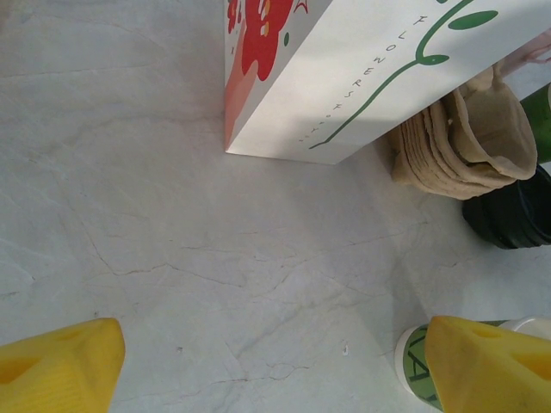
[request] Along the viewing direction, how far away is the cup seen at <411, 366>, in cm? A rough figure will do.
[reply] That's 28 cm.
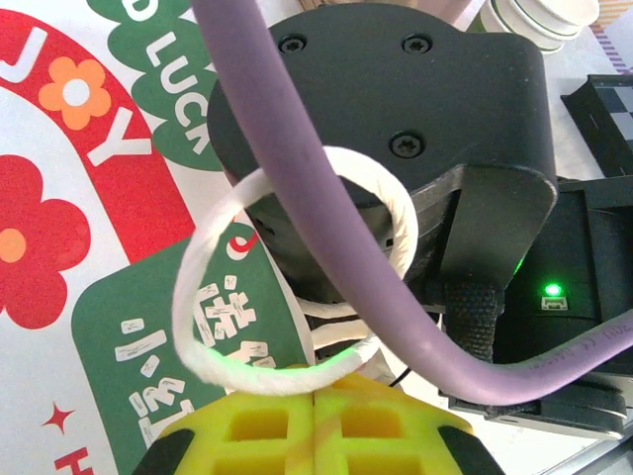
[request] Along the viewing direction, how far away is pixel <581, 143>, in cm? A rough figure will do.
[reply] That's 51 cm.
